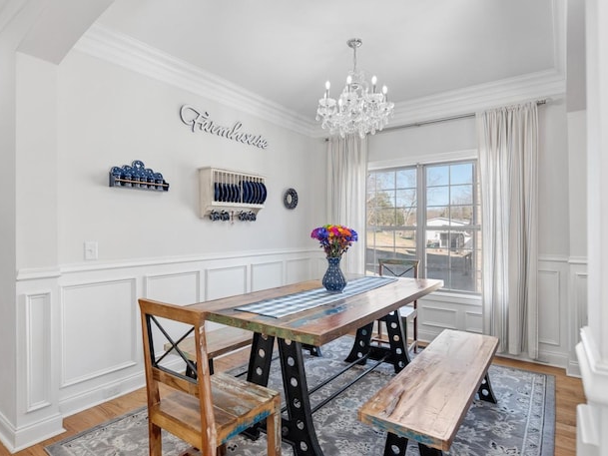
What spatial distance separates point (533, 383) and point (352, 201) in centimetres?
266

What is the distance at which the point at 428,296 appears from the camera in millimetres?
4138

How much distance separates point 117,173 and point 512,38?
330cm

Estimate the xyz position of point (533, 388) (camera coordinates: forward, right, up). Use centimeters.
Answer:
(292, 190, -133)

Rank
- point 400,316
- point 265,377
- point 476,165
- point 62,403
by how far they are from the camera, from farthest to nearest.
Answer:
point 476,165 → point 400,316 → point 62,403 → point 265,377

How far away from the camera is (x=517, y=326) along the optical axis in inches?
138

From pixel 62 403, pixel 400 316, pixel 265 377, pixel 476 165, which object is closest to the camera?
pixel 265 377

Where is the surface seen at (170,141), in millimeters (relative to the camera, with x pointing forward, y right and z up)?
(3241, -1219, 792)

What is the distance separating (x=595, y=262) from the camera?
2.40ft

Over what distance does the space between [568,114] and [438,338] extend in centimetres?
236

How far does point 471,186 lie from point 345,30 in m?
2.28

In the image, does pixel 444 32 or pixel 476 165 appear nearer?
pixel 444 32

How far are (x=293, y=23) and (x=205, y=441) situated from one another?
8.78 ft

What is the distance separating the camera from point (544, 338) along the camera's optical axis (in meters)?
3.47

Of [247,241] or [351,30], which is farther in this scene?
[247,241]

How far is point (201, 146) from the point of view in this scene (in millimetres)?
3515

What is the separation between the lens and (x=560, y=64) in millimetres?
3148

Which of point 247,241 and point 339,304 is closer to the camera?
point 339,304

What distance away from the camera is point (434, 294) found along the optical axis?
13.5ft

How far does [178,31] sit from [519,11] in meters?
2.48

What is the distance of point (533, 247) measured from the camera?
3.44m

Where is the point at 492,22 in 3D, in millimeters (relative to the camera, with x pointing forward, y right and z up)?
(2586, 1382, 1505)

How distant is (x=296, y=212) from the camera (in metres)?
4.78
